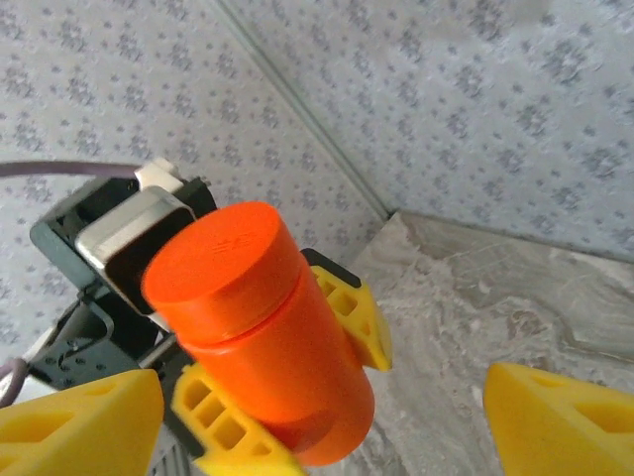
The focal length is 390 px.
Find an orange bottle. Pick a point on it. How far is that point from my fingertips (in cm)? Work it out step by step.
Where the fingertips would meet: pixel (322, 385), depth ~ 9.3 cm
Orange bottle: pixel (232, 283), depth ~ 10.8 cm
Forward = object depth - fingertip depth = 10.8 - 9.3 = 1.5 cm
Right of the fingertips ~ -2.5 cm
Down from the fingertips ~ -2.3 cm
Straight-line distance = sqrt(forward**2 + right**2 + down**2) = sqrt(1.5**2 + (-2.5)**2 + (-2.3)**2) = 3.7 cm
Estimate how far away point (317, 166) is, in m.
0.892
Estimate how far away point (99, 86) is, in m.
0.680
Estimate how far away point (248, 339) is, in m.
0.118
